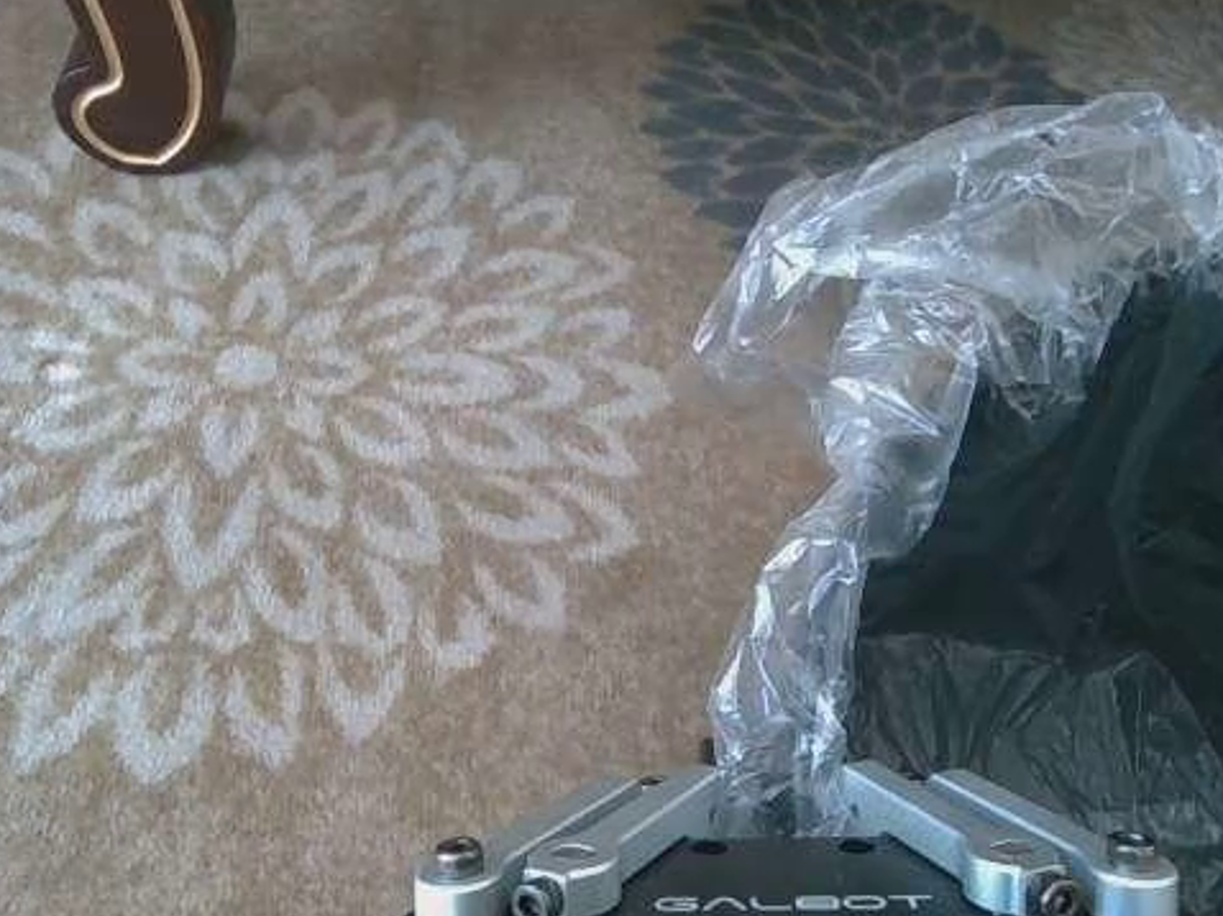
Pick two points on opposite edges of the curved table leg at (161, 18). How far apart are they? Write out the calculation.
Physical span ≈ 7.6 cm
Edge pixels: (80, 34), (230, 5)
Span in the image = √((230 - 80)² + (34 - 5)²) = 153 px
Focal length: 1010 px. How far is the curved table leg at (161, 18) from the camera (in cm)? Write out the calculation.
Depth = focal length × physical span / span in the image = 1010 × 7.6 / 153 = 50.2 cm
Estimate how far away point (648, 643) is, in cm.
49.7
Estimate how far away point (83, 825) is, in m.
0.41
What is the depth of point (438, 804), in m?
0.44
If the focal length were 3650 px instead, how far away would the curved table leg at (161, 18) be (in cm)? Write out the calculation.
Depth = focal length × physical span / span in the image = 3650 × 7.6 / 153 = 181.3 cm
